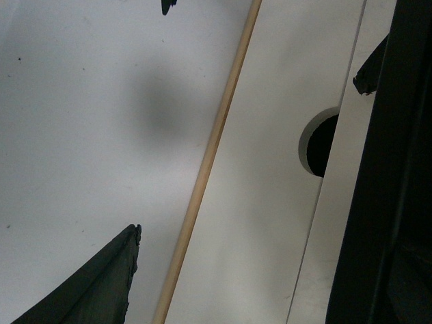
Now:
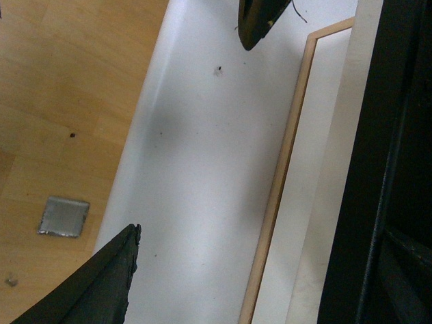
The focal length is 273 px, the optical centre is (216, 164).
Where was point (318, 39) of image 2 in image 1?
out of view
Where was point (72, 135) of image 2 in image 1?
hidden
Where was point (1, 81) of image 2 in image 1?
out of view
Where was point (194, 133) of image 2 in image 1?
[78, 67]
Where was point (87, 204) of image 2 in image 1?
hidden
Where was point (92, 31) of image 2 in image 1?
hidden
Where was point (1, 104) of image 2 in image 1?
out of view
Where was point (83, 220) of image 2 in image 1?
hidden
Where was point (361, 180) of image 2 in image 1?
on the gripper
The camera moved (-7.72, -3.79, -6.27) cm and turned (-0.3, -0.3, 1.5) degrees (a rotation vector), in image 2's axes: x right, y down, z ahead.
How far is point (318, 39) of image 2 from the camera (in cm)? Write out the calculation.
Same point in image 1: out of view, so can't triangulate
Depth ≈ 30.5 cm
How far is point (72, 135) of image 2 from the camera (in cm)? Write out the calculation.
Same point in image 1: hidden, so can't triangulate
Depth ≈ 82.8 cm
